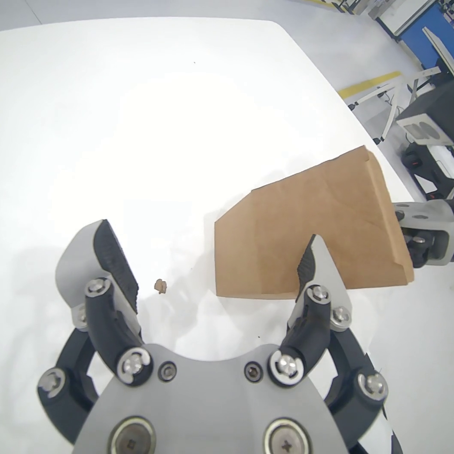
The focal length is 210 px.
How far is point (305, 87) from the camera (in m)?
0.416
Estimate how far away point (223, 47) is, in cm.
35.2
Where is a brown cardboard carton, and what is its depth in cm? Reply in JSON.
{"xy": [340, 199], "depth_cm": 12.7}
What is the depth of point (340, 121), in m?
0.427
